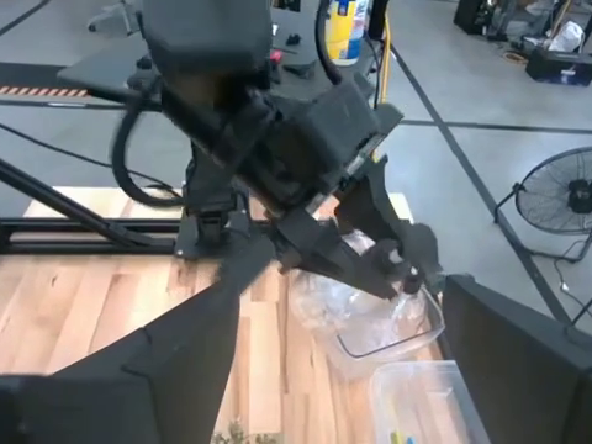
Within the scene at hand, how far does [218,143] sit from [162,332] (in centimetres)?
20.1

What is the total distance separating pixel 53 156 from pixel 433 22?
445.0 cm

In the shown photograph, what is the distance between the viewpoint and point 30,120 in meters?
2.553

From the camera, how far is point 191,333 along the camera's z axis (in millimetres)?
72

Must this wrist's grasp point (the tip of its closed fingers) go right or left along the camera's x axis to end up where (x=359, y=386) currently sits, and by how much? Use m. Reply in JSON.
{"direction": "right", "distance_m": 0.077}

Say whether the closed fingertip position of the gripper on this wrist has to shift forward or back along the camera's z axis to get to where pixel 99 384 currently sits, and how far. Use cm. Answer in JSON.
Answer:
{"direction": "back", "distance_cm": 6.4}

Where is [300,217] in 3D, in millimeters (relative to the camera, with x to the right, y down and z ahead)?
(3, -3, 246)

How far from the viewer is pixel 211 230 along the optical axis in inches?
27.18

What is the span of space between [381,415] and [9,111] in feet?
10.111

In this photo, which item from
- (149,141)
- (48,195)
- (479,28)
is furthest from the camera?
(479,28)

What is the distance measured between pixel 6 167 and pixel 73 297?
21.6 centimetres

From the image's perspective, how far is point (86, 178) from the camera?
85.56 inches

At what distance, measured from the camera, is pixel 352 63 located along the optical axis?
1036 mm

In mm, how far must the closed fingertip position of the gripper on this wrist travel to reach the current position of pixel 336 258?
145

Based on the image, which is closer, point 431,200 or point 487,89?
point 431,200

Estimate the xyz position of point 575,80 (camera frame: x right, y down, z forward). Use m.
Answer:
(2.645, -1.334, 3.686)

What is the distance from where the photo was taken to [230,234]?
28.13 inches

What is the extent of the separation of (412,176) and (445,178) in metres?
0.212

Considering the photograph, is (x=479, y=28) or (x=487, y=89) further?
(x=479, y=28)

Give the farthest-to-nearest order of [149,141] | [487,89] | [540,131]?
1. [487,89]
2. [540,131]
3. [149,141]

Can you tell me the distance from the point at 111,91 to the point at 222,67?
3.149 feet

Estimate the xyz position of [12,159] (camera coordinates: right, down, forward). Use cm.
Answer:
(-156.6, -34.4, 224.1)

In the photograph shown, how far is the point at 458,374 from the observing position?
17.52 inches

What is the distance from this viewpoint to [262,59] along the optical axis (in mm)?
201

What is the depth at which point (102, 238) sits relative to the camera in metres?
0.713

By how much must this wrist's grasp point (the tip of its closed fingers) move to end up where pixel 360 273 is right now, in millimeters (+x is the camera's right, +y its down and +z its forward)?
(29, 15, 154)
